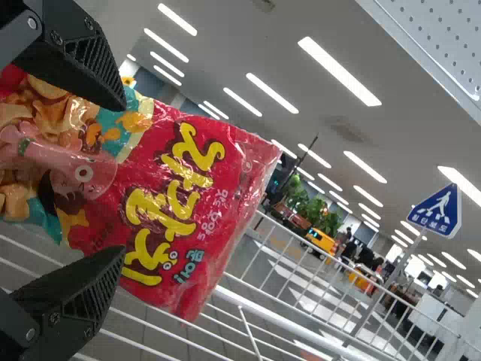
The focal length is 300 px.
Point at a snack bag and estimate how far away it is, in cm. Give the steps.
Position in the image: (158, 180)
Endpoints: (83, 252), (147, 98)
Span in the image = √((147 − 83)² + (252 − 98)²) = 167 px
True span ≈ 11.8 cm
Depth = focal length × true span ÷ span in the image = 300 × 11.8 ÷ 167 = 21.2 cm
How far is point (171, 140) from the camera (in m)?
0.214
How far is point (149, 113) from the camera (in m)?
0.214
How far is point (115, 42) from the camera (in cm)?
151.1
